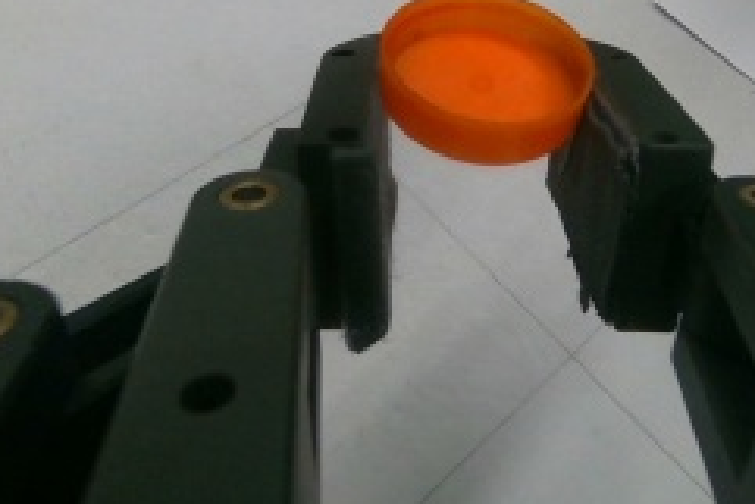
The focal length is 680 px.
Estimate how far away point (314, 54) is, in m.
0.192
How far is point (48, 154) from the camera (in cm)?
16.7
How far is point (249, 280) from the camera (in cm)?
6.3
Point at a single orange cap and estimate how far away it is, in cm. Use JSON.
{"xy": [487, 76], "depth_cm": 10.2}
